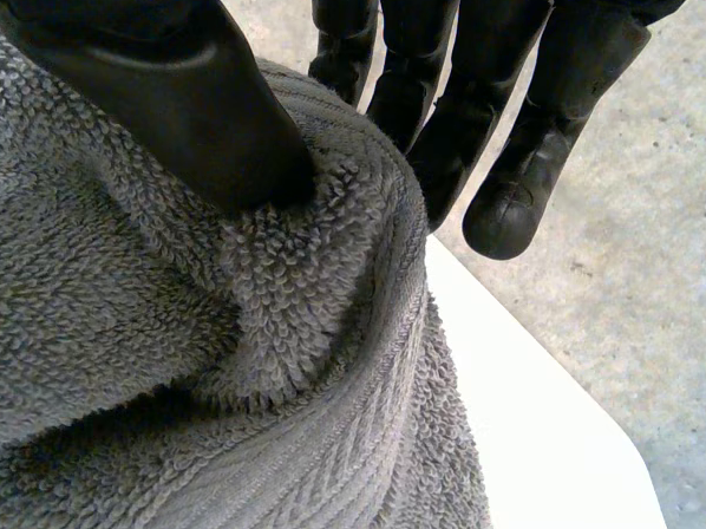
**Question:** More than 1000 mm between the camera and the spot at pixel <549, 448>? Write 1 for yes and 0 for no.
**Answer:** 0

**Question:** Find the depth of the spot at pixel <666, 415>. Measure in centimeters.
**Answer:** 59.8 cm, roughly.

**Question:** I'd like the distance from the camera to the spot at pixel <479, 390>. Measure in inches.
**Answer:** Approximately 17.4 in.

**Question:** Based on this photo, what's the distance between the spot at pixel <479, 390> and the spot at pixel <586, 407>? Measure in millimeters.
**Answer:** 234 mm or so.

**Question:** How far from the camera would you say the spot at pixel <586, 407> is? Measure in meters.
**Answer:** It's roughly 0.586 m from the lens.

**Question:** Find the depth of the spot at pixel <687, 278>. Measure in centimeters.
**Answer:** I'd say 54.8 cm.

